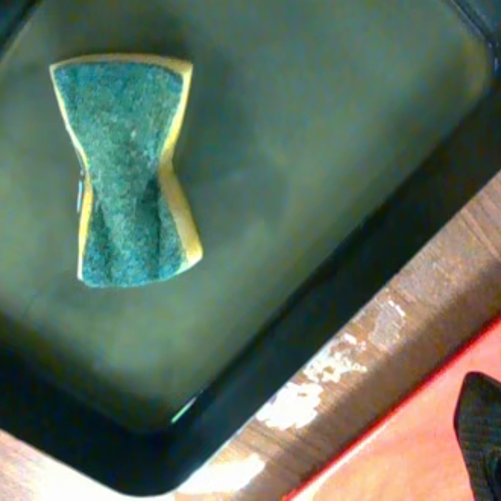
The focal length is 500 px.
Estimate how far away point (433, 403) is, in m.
0.282
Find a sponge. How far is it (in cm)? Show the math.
Pixel: (122, 91)
Edges: (119, 55), (133, 285)
Size in the image = sqrt((133 - 119)^2 + (285 - 55)^2) = 230 px
Real size: about 9.0 cm
Distance from the camera = focal length * real size / size in the image = 500 * 9.0 / 230 = 19.6 cm
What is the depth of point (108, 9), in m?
0.197
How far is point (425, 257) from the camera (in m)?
0.252
